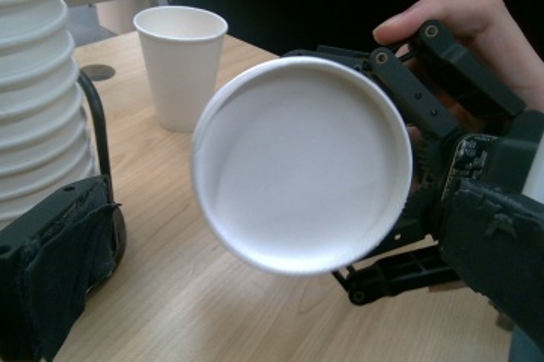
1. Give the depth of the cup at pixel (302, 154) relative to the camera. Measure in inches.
3.8 inches
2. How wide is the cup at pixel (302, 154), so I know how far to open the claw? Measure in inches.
2.4 inches
